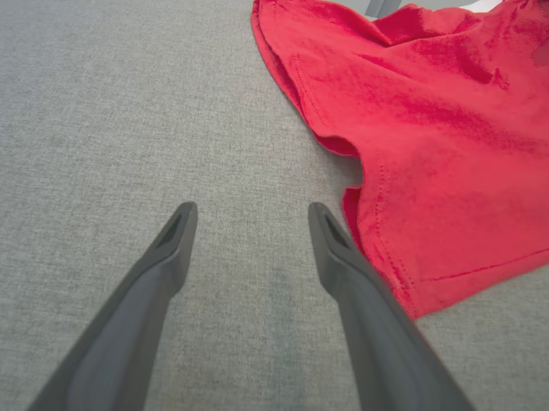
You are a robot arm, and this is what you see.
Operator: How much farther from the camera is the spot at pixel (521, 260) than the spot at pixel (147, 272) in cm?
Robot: Approx. 9.6 centimeters
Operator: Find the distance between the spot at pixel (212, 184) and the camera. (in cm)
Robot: Approx. 14.7 centimeters
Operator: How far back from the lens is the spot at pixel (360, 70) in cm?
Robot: Approx. 20.9 centimeters
